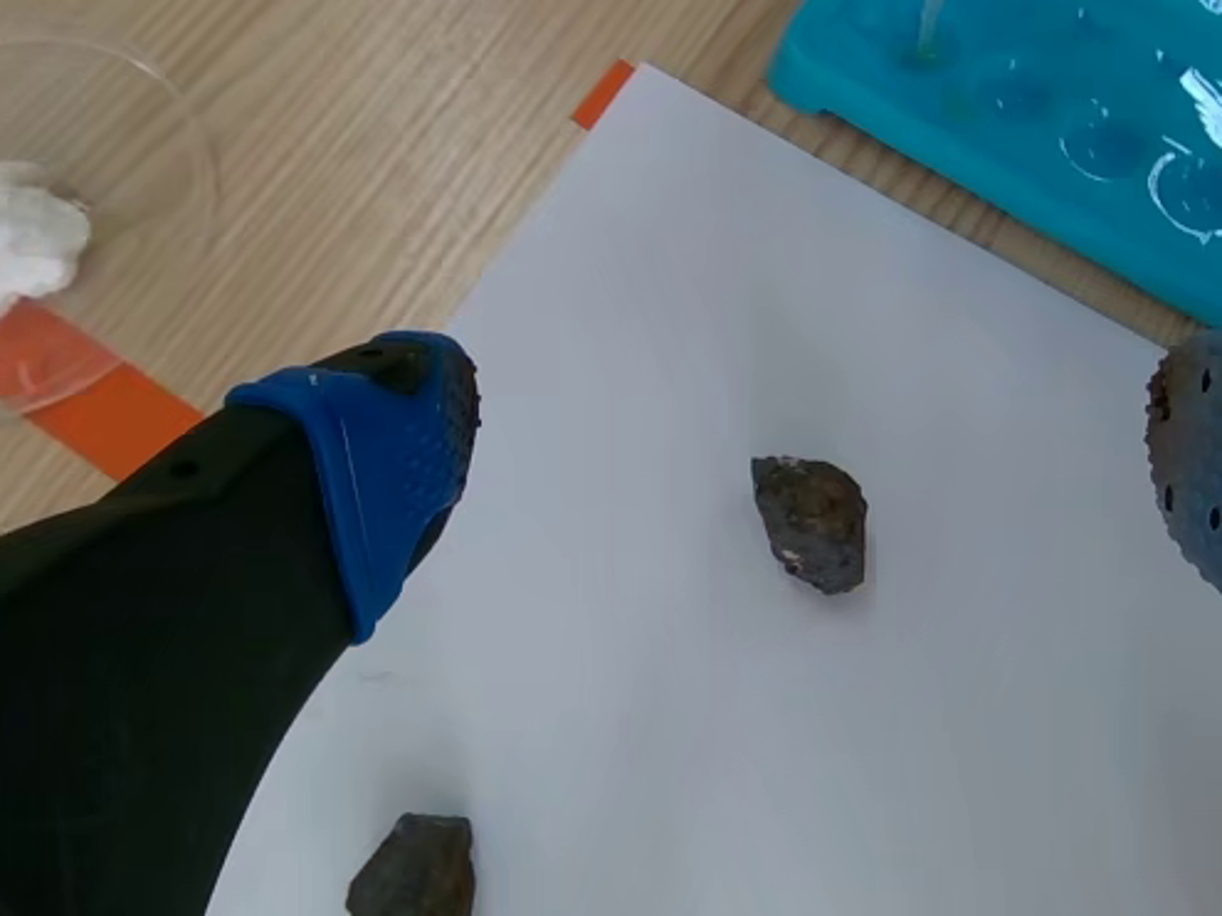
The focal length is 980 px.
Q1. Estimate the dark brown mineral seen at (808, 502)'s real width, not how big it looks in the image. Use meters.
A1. I'd estimate 0.018 meters.

